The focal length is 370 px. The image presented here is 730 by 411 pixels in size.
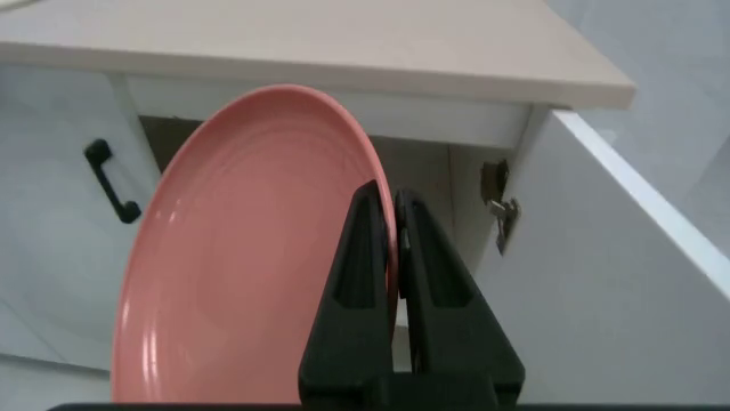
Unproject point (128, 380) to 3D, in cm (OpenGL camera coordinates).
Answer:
(-10.5, -7.8, -16.8)

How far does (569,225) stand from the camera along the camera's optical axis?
0.234 m

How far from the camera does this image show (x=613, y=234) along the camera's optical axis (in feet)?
0.636

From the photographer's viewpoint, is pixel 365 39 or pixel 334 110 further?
pixel 365 39

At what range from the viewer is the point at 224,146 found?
0.584ft

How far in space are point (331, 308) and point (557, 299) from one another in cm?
22.2

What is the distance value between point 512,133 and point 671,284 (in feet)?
0.550

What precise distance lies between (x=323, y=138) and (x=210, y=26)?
26.3 cm

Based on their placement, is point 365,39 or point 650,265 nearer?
point 650,265

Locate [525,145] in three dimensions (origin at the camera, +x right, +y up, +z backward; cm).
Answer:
(13.1, 5.0, -29.7)

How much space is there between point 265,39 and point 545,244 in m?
0.270

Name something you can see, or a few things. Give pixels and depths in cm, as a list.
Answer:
- plate [238,239]: 17.5 cm

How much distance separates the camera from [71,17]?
368 millimetres

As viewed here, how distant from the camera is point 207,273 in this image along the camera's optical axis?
0.180 metres

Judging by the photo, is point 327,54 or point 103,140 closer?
point 327,54

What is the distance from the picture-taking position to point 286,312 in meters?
0.153

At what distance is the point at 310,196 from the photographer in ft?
0.503

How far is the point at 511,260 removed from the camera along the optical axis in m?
0.322
